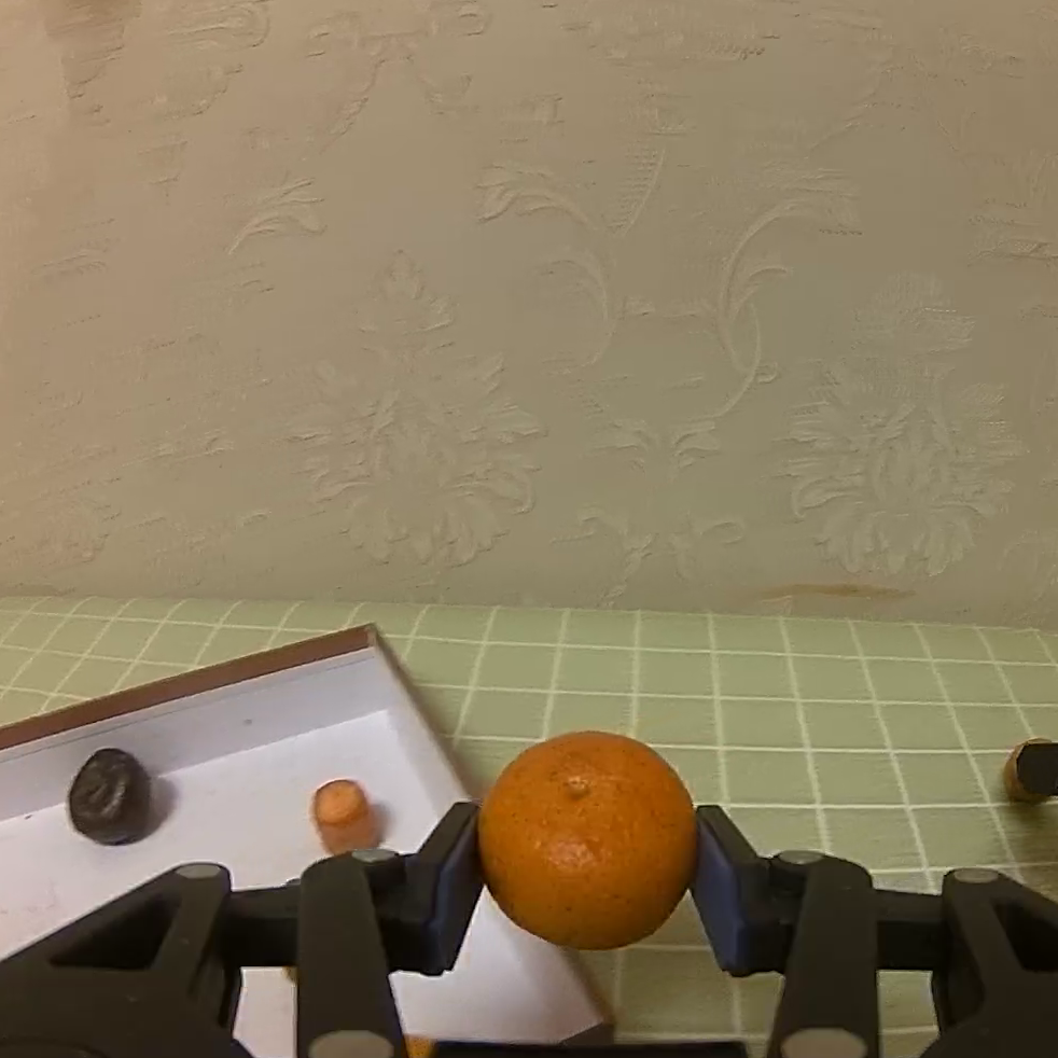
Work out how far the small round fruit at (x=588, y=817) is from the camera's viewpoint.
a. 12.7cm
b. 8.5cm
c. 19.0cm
a
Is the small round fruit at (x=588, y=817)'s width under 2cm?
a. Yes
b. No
b
